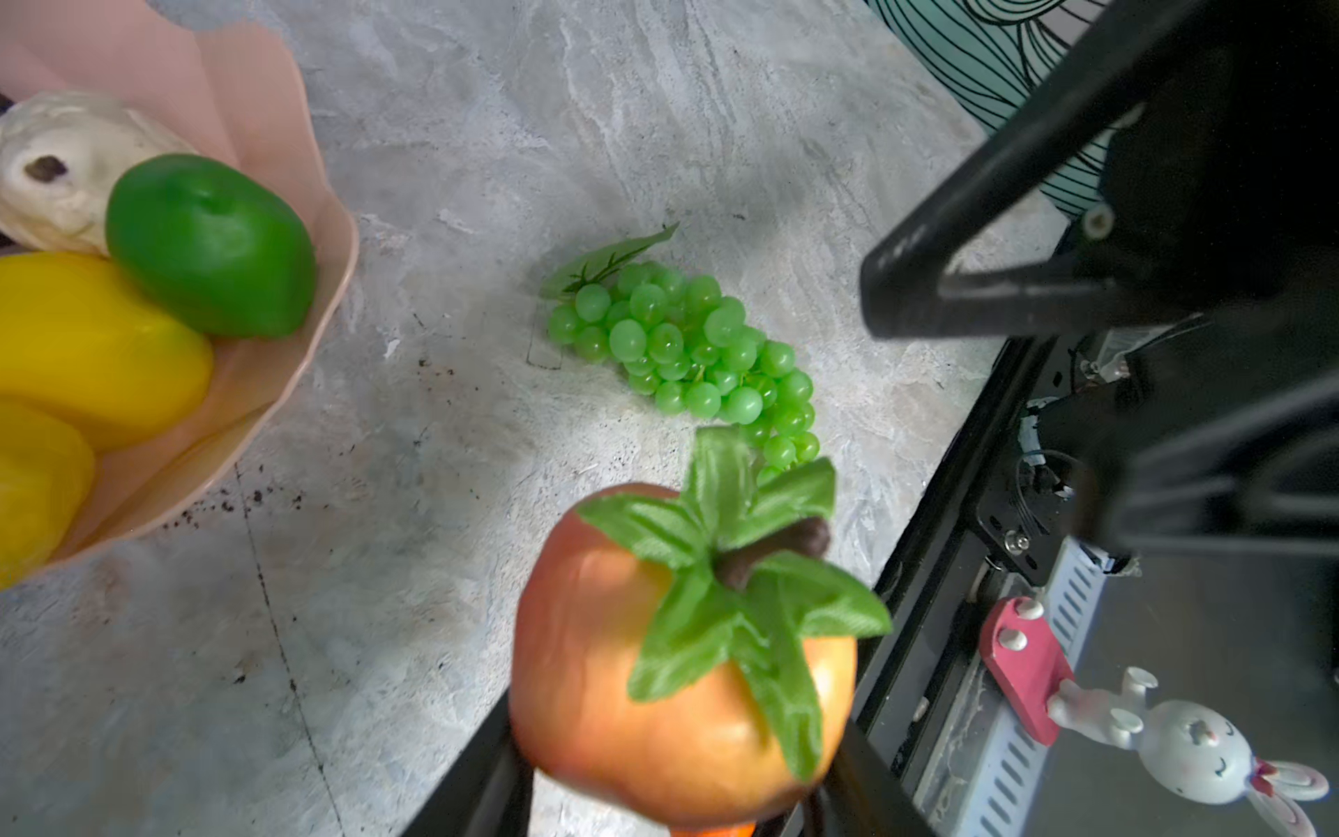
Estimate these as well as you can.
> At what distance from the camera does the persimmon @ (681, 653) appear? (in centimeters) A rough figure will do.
Maybe 6cm.
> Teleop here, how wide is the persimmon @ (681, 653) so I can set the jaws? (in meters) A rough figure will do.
roughly 0.05m
